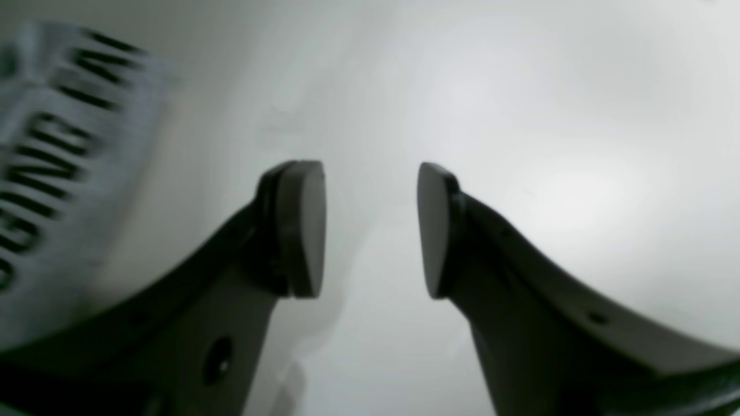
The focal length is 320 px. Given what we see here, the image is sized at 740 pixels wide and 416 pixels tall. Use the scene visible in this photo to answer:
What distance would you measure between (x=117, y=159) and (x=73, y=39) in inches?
4.61

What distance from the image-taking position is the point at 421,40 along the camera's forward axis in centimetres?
30.1

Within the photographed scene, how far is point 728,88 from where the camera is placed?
32.6 cm

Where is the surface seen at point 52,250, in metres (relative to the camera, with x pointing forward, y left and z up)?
(0.230, 0.234, -0.031)

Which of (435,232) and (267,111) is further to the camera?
(267,111)

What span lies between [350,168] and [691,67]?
0.377 m

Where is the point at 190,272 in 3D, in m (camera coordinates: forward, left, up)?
(0.067, 0.039, -0.014)

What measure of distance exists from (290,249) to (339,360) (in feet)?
0.609

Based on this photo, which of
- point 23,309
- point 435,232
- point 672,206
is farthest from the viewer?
point 672,206

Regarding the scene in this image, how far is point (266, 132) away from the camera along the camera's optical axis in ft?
0.876

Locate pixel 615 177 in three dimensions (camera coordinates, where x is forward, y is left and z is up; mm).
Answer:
(293, -228, 29)

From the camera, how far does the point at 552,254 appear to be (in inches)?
10.70

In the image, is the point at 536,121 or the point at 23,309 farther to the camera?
the point at 536,121

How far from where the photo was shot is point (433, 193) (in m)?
0.100

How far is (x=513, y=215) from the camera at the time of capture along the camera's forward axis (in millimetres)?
276

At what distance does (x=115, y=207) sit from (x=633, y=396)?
12.05 inches

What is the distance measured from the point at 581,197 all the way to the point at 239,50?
333 millimetres

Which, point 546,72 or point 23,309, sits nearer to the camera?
point 23,309

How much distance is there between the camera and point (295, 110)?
0.274m

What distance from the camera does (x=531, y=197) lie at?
11.04 inches

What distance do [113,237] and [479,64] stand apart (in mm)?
344

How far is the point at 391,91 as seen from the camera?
11.31 inches

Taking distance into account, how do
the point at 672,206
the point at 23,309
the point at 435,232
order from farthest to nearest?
the point at 672,206
the point at 23,309
the point at 435,232
